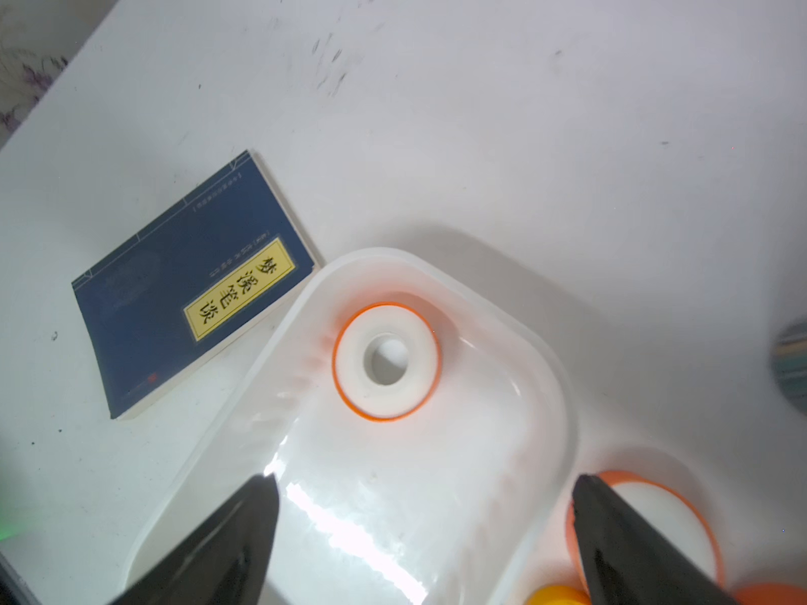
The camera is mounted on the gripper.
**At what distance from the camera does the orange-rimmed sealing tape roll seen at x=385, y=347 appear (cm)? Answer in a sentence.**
The orange-rimmed sealing tape roll seen at x=385, y=347 lies at roughly 24.4 centimeters from the camera.

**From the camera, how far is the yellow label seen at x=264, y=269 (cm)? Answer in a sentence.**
The camera is separated from the yellow label seen at x=264, y=269 by 26.6 centimeters.

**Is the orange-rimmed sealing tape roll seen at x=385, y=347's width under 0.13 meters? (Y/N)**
Y

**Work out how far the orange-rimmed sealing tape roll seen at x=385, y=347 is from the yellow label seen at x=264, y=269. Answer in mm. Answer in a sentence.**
The distance of the orange-rimmed sealing tape roll seen at x=385, y=347 from the yellow label seen at x=264, y=269 is about 113 millimeters.

